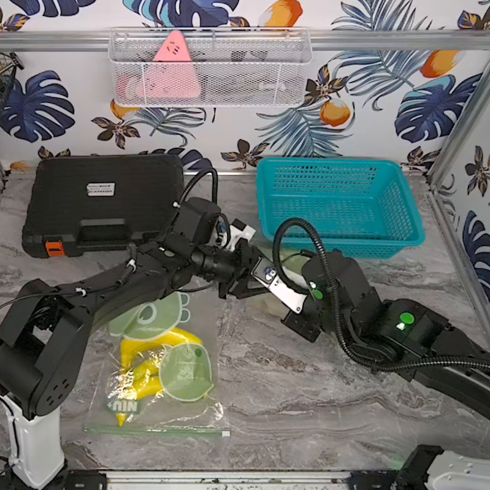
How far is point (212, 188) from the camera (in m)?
0.821
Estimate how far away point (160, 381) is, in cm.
83.7
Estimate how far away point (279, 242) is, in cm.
60.3
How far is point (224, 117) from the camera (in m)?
1.138
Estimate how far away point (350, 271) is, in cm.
55.1
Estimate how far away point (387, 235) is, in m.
1.099
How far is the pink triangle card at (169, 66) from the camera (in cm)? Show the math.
Physical span ≈ 12.8 cm
Opposite edges: (169, 32), (169, 99)
Span in pixels = 99 - 32 = 67 px
Focal length ≈ 460 px
Depth = focal length × physical span / span in pixels = 460 × 12.8 / 67 = 87.9 cm
